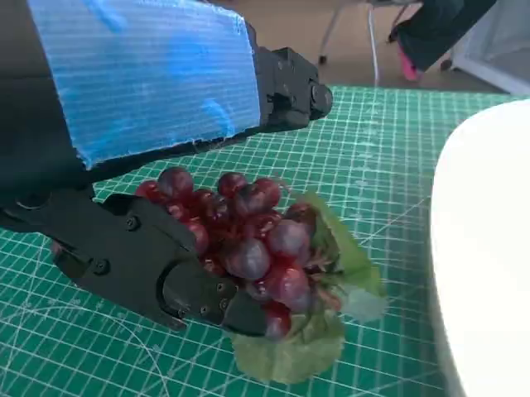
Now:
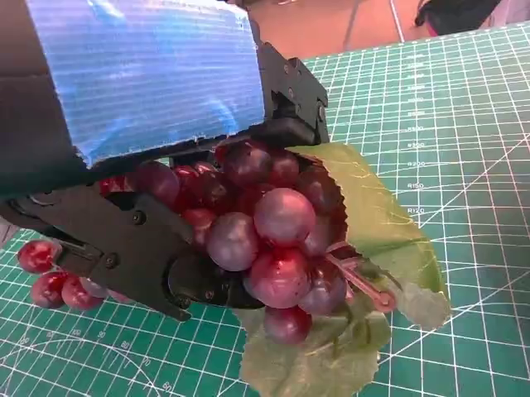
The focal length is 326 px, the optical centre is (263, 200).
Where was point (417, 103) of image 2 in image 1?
[368, 147]
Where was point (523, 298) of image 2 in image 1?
[410, 306]
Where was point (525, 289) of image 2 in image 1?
[412, 299]
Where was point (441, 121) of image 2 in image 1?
[383, 165]
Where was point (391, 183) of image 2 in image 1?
[338, 211]
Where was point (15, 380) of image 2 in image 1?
[21, 337]
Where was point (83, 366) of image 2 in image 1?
[84, 329]
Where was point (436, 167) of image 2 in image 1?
[372, 203]
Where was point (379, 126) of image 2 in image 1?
[337, 161]
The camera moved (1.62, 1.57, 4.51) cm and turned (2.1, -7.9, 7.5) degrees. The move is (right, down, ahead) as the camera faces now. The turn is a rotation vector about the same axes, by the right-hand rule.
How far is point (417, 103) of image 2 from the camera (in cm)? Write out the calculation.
Same point in image 1: (368, 147)
Lens distortion: small
With the camera's turn undone = (368, 147) rotated by (-2.1, 7.9, -7.5) degrees = (412, 140)
Parallax in y = 140 - 103 = 37 px
Pixels from centre = 140 - 200 = -60 px
Depth = (focal length * move down - pixels from centre * move ahead) / parallax = (326 * 1.57 - (-60) * 4.51) / 37 = (511.82 - (-270.6)) / 37 = 782.42 / 37 = 21.1 cm
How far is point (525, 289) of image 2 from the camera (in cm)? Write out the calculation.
Same point in image 1: (412, 299)
Lens distortion: small
With the camera's turn undone = (412, 299) rotated by (-2.1, 7.9, -7.5) degrees = (486, 295)
Parallax in x = 486 - 525 = -39 px
Pixels from centre = 486 - 263 = 223 px
Depth = (focal length * move right - pixels from centre * move ahead) / parallax = (326 * 1.62 - 223 * 4.51) / (-39) = (528.12 - 1005.73) / (-39) = -477.61 / (-39) = 12.2 cm
